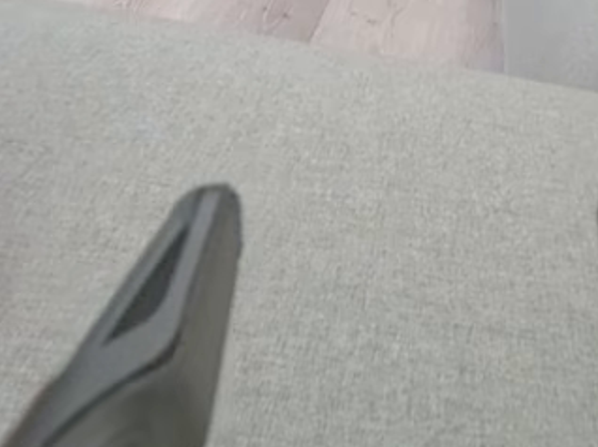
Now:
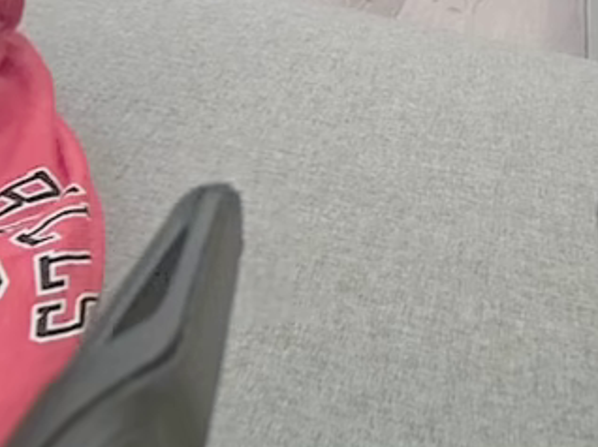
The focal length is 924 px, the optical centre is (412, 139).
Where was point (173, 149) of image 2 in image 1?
[46, 189]
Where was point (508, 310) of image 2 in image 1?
[384, 334]
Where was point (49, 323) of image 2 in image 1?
out of view
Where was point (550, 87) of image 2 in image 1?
[438, 103]
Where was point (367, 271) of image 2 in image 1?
[241, 303]
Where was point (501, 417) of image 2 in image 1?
[372, 444]
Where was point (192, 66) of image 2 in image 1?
[70, 102]
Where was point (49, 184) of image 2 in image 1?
out of view
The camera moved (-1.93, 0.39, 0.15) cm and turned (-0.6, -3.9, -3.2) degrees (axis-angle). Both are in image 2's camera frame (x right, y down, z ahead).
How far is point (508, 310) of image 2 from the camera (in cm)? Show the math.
Match in image 1: (384, 334)
Lens distortion: small
With the camera's turn undone = (384, 334) rotated by (0.6, 3.9, 3.2) degrees = (436, 324)
Shift in x = 436 - 508 = -72 px
Pixels from centre = 436 - 412 = 24 px
Depth = (focal length * move right - pixels from centre * move ahead) / shift = (924 * (-1.93) - 24 * 0.15) / (-72) = (-1783.32 - 3.6) / (-72) = -1786.92 / (-72) = 24.8 cm
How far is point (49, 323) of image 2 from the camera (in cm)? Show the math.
Match in image 1: out of view, so can't triangulate
Estimated depth: about 20.0 cm
